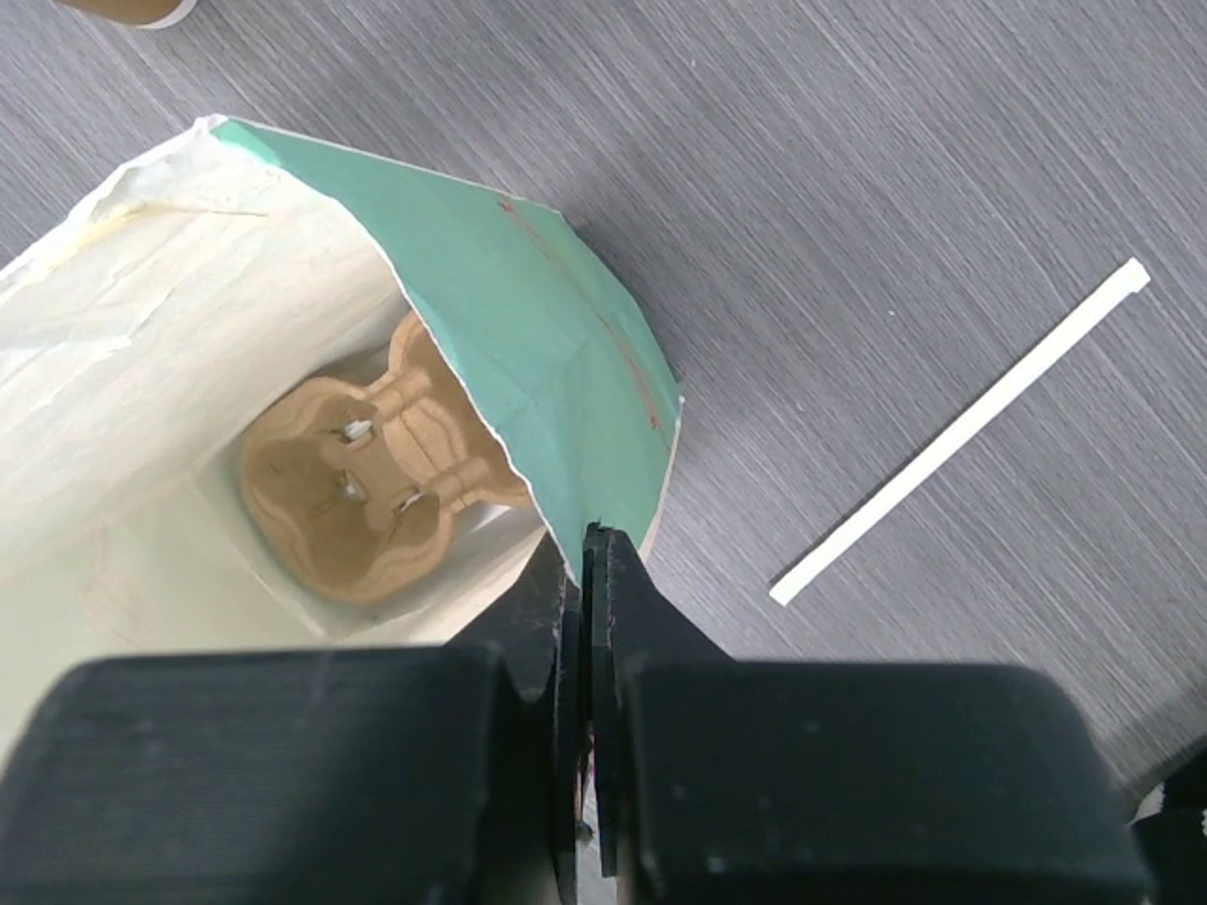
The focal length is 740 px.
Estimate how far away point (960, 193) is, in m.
0.352
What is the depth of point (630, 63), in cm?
35.2
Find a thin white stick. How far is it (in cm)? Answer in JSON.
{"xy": [1128, 278], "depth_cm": 35.4}
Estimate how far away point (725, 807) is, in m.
0.031
